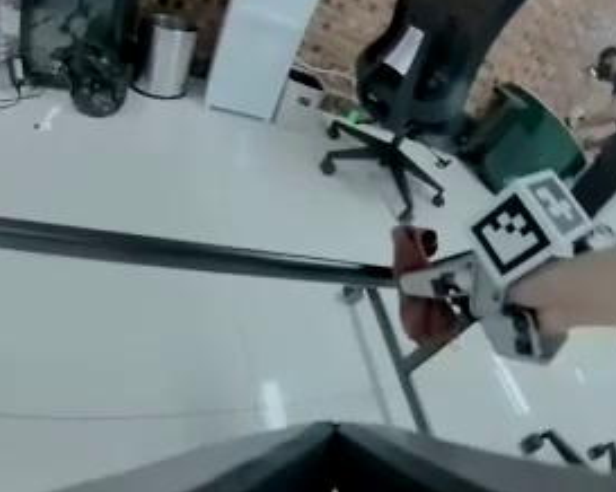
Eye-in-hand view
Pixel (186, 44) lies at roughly 118.5 centimeters from the camera.
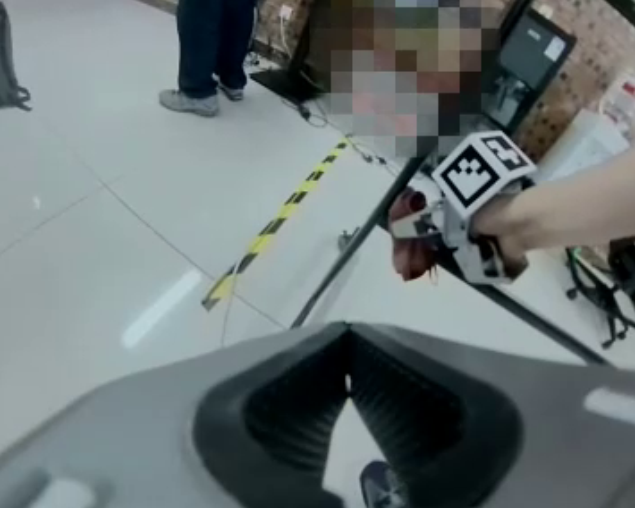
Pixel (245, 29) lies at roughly 90.0 centimeters from the camera.
